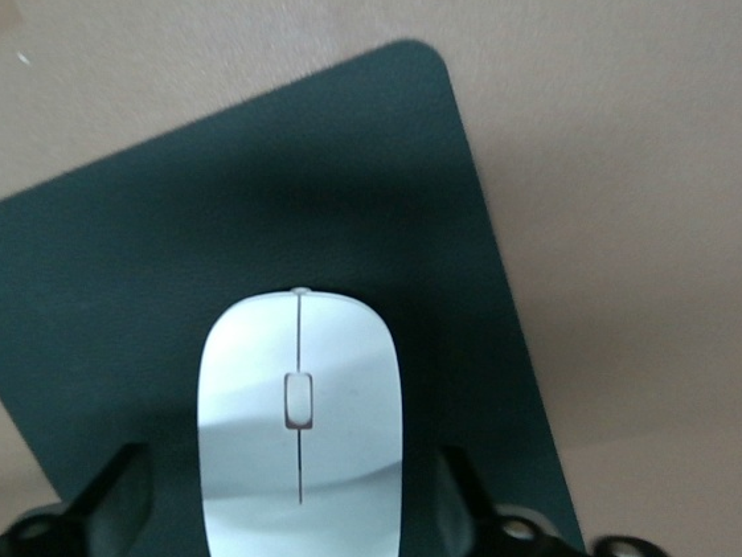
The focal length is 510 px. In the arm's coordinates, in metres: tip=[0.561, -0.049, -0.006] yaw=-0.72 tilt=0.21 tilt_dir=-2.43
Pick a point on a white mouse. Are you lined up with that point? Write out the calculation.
White mouse: pixel (298, 421)
Spot straight below the gripper: (294, 460)
Error right in the picture ≈ 0.004 m
Error up in the picture ≈ 0.023 m
Picture right, in the arm's axes = (cos(yaw), sin(yaw)) = (cos(-0.72), sin(-0.72)) = (0.752, -0.659)
Picture up, in the arm's axes = (-sin(yaw), cos(yaw)) = (0.659, 0.752)
Move = error right × picture right + error up × picture up = 0.004 × (0.752, -0.659) + 0.023 × (0.659, 0.752) = (0.018, 0.015) m
Target = tip + move = (0.561, -0.049) + (0.018, 0.015) = (0.579, -0.034) m
Length of the move = √(0.018² + 0.015²) = 0.023 m
Lined up (within 0.02 m)? 0.023 ≥ 0.02, so no
